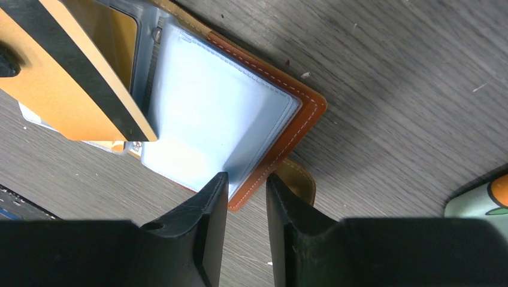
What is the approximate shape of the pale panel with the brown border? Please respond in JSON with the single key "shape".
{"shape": "rectangle with rounded corners"}
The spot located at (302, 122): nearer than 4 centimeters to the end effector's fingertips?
no
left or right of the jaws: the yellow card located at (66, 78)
left
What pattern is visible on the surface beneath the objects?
The surface has a streaked pattern resembling wood grain.
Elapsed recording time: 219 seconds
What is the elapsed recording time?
The elapsed recording time is 219 seconds.
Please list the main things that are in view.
Black gripper fingers, a brown-edged pale panel, an orange item with a black stripe, a partly visible green and orange object, and a grey surface
